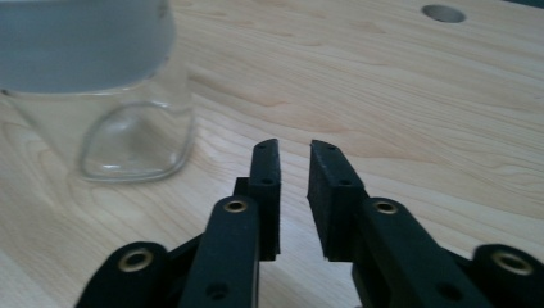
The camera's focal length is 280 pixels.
Which is at less depth: the spot at x=245, y=231 or the spot at x=407, y=127?
Answer: The spot at x=245, y=231
Which is at less depth: the spot at x=510, y=30 or the spot at x=87, y=194?
Answer: The spot at x=87, y=194
Which is at less depth: the spot at x=379, y=157 or the spot at x=322, y=42?
Answer: The spot at x=379, y=157
